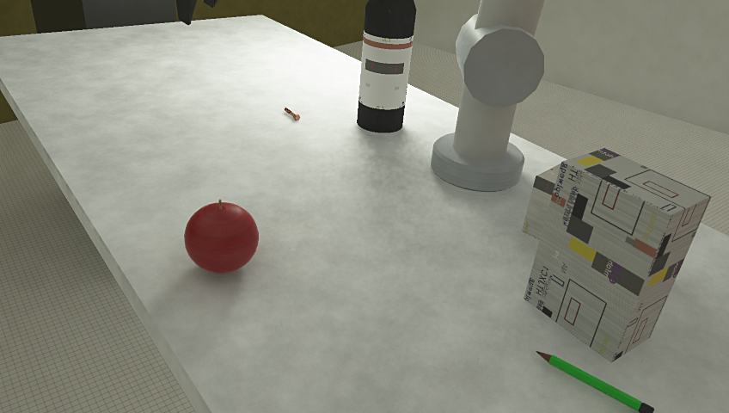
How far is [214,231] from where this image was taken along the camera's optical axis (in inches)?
21.92

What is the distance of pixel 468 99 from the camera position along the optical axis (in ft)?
2.512

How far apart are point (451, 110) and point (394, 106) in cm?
17.0

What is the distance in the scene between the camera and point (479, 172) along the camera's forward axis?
0.772 m

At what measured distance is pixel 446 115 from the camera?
1.022 metres

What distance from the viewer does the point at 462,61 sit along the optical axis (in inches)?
28.64

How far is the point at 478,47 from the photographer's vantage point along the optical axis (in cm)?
70.0

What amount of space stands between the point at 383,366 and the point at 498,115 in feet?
1.291

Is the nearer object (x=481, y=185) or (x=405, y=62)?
(x=481, y=185)

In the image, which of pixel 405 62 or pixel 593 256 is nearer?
pixel 593 256

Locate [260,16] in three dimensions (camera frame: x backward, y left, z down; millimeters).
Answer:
(-1523, 270, -493)

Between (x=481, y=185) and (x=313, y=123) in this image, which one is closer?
(x=481, y=185)

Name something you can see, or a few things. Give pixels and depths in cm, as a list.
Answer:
- pencil (597, 384): 49.6 cm
- box (612, 249): 49.8 cm

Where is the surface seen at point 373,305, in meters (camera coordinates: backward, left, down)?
(-0.571, -0.009, 0.097)

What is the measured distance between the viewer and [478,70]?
0.714 meters

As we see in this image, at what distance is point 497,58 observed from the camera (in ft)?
2.313

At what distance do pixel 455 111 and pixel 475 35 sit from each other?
0.329 metres

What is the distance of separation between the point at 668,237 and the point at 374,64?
1.741 ft
